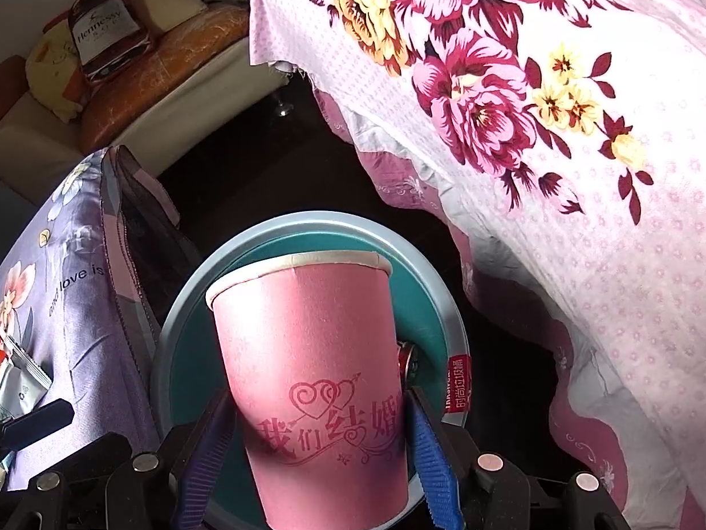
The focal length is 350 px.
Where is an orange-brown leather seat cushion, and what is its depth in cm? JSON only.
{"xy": [209, 33], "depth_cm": 73.0}
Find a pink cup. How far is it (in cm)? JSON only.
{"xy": [303, 324], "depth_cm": 9.5}
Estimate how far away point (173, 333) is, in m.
0.271
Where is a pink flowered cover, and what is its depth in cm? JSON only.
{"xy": [579, 102], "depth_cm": 11.8}
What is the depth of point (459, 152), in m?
0.251
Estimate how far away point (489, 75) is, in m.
0.164
